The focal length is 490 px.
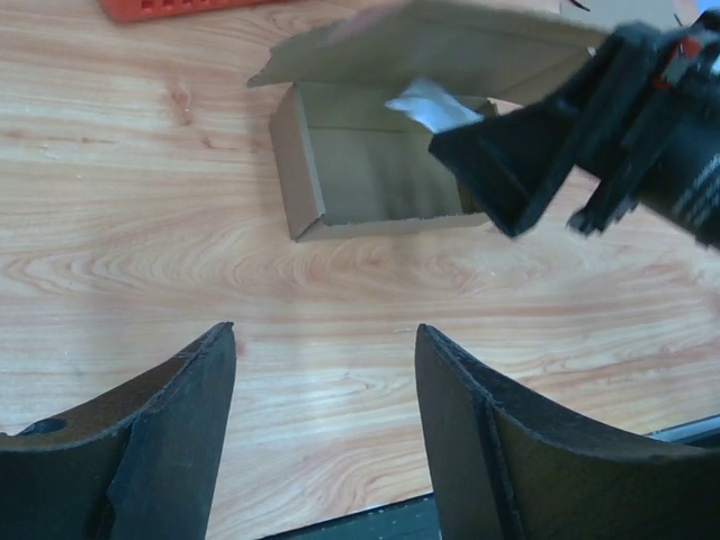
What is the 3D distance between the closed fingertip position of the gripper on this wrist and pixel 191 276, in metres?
0.183

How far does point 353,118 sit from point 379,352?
183 mm

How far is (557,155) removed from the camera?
0.228 m

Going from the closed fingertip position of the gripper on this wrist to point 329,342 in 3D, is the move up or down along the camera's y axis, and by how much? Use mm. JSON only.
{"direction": "down", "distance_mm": 32}

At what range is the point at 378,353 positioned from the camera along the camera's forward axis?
0.357 metres

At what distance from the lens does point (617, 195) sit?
236 millimetres

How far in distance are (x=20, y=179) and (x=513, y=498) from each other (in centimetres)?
30.7

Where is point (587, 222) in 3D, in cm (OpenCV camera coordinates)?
(11.4, -2.4, 25.2)

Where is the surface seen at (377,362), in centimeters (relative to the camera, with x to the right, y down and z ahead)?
(1.2, 6.8, 35.5)

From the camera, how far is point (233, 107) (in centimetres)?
34.7

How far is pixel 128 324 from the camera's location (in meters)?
0.279

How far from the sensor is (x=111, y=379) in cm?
26.8

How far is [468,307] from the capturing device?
16.12 inches

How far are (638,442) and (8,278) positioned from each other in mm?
298

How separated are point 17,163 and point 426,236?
29.0cm

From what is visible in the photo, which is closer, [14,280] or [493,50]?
[14,280]

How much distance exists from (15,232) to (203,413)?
0.231 meters

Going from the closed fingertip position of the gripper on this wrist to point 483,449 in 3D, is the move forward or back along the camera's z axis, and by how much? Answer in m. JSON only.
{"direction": "back", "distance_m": 0.064}

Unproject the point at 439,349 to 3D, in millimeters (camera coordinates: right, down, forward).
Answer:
(19, 19, 120)

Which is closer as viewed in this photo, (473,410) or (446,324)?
(473,410)

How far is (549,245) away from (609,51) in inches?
11.87

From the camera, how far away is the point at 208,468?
10.9 centimetres

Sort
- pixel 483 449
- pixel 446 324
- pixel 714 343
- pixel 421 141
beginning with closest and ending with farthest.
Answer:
pixel 483 449 < pixel 446 324 < pixel 421 141 < pixel 714 343

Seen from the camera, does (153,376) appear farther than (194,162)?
No

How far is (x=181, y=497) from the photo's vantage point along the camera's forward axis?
9.0 cm

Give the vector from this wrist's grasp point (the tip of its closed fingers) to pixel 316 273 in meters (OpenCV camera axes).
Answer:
(-0.020, -0.016, 0.199)

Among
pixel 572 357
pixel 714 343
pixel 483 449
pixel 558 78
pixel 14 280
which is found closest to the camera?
pixel 483 449
